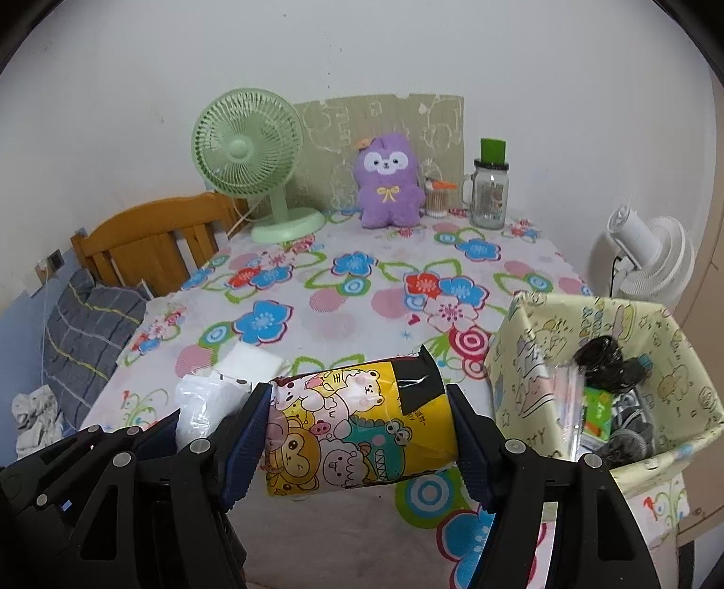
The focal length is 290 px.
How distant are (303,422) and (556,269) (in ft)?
1.569

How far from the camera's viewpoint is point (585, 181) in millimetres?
551

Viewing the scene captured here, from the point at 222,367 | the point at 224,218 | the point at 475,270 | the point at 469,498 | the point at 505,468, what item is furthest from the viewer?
the point at 224,218

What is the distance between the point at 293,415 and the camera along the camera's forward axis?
100 millimetres

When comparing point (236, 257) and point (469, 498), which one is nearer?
point (469, 498)

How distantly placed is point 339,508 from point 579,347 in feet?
0.807

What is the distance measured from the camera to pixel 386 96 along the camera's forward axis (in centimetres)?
53.5

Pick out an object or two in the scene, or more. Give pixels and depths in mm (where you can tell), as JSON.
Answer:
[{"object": "pale yellow fabric bin", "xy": [537, 369], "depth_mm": 142}, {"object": "white fan", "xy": [645, 256]}, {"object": "soft yellow cartoon-print pack", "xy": [360, 425], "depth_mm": 95}]

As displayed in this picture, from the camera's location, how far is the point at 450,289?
0.383 m

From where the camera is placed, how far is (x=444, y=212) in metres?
0.609

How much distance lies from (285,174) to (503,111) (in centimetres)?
51.0

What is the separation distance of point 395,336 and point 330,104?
0.553 m

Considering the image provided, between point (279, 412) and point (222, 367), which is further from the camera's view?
point (222, 367)

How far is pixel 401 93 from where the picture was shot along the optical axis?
528mm

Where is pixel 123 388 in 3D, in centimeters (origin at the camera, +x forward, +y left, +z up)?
(26.8, 31.6, -11.7)

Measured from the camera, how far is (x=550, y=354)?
0.709 feet

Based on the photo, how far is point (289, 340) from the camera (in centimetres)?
32.6

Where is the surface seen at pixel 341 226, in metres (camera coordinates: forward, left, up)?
(0.603, 0.044, 0.145)
